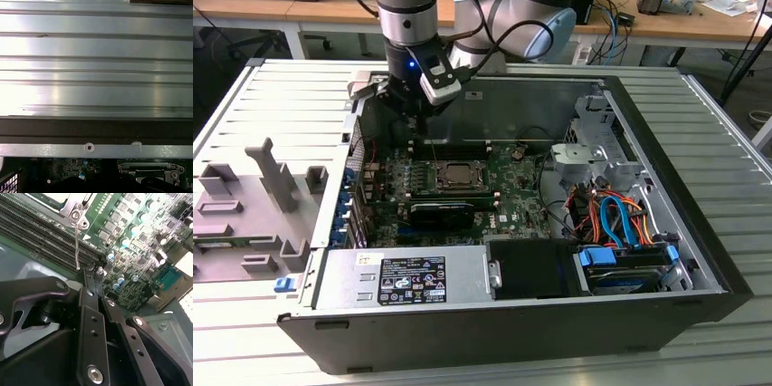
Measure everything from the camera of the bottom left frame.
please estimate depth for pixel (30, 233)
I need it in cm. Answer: 19.6
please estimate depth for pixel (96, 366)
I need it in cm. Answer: 6.8
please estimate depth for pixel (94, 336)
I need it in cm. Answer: 8.3
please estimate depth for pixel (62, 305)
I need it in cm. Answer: 11.0
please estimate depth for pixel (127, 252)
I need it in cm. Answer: 21.3
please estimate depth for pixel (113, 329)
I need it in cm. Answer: 10.5
